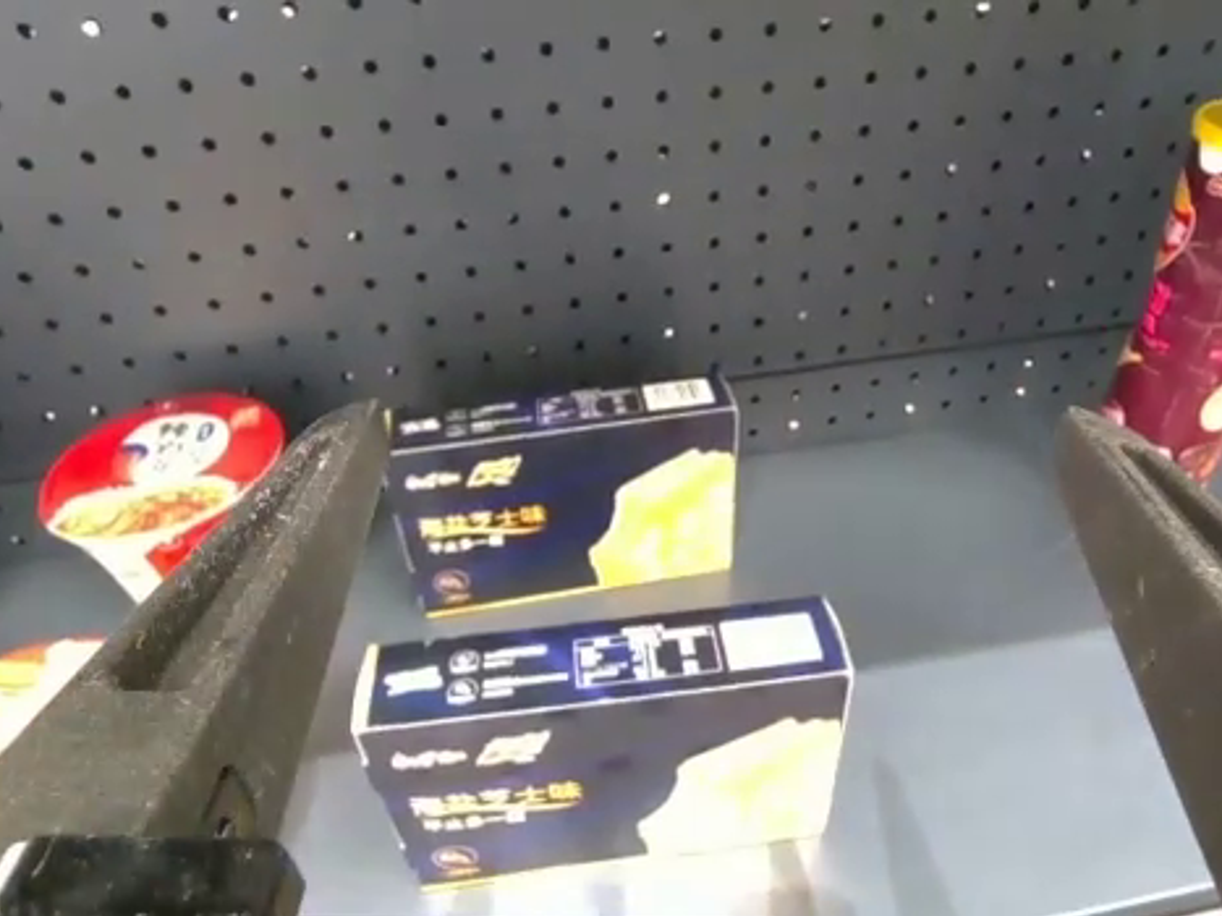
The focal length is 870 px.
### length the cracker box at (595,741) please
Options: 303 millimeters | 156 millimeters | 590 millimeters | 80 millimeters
156 millimeters

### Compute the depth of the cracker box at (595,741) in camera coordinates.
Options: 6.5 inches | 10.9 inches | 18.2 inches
10.9 inches

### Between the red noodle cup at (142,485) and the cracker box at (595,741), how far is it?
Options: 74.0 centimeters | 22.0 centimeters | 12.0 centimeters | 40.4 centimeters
22.0 centimeters

